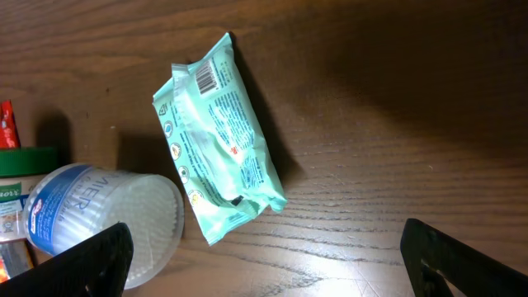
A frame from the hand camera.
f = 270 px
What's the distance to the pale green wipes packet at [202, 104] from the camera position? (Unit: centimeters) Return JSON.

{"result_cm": 18.6}

